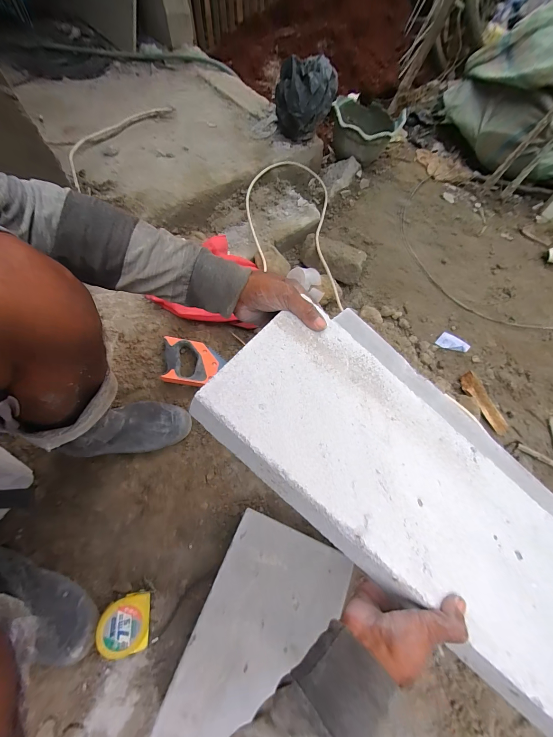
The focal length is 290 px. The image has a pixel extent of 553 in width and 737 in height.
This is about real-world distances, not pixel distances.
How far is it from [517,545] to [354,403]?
258mm

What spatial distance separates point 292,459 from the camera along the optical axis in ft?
0.94

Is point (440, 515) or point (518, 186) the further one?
point (518, 186)

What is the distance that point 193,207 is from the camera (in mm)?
875

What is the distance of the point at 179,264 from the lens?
0.33 meters

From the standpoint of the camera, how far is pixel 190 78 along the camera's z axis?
1.12 m

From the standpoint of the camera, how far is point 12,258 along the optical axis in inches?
8.06

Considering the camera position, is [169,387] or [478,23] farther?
[478,23]

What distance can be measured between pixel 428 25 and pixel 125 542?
2146mm

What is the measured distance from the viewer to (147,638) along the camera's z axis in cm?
46.2

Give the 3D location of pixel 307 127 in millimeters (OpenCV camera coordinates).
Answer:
(98, -763, 913)

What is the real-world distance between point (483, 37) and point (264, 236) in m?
1.33

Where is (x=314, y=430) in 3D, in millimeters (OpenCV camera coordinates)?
(41, 66, 309)

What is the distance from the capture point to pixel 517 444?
71.8 cm

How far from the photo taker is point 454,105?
1076 millimetres

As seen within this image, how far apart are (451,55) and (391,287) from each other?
1.37 metres

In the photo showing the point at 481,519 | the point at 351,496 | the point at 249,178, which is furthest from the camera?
the point at 249,178

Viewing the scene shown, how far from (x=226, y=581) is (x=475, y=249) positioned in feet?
3.76

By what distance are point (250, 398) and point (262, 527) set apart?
0.31 meters

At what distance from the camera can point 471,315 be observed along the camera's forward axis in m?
0.87

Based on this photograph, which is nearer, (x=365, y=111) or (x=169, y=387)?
(x=169, y=387)

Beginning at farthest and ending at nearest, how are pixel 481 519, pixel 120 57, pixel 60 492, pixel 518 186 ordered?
pixel 120 57 > pixel 518 186 > pixel 60 492 > pixel 481 519

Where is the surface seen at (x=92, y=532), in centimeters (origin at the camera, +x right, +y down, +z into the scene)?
(-33.4, 29.7, 52.3)
